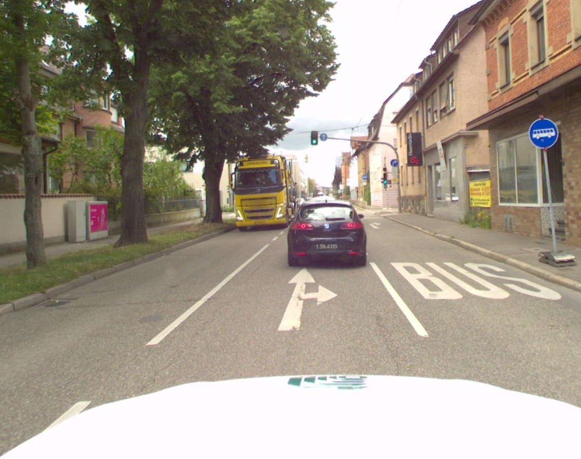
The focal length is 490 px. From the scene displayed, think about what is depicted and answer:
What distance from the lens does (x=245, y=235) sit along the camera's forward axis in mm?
22069

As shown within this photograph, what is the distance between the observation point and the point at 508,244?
12761mm

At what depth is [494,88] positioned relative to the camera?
645 inches

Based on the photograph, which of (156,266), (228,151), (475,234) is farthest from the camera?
(228,151)

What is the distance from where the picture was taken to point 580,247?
439 inches

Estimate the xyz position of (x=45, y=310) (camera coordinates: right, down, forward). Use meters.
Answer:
(-3.78, 1.21, 8.01)

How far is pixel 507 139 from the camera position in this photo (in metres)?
15.3

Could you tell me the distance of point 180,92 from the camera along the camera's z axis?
20302 mm

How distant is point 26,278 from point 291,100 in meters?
22.0

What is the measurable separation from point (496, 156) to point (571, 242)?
18.3ft

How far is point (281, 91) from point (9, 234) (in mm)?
16459

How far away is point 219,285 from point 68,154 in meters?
16.6

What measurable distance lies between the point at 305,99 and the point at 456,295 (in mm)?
21274

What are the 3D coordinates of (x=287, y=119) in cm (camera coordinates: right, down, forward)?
(-9, -703, 3117)

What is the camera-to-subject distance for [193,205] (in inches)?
1511

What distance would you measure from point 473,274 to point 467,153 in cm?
1285

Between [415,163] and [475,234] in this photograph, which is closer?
[475,234]

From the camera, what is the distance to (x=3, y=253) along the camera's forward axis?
15578mm

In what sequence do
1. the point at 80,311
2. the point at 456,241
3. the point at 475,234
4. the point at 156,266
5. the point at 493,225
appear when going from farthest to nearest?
the point at 493,225, the point at 475,234, the point at 456,241, the point at 156,266, the point at 80,311

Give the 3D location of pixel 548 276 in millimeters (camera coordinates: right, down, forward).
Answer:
(4698, 828, 8659)

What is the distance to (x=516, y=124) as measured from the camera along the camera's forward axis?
14583 mm

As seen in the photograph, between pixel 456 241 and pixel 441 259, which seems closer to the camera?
pixel 441 259

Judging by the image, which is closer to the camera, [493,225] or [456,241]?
[456,241]
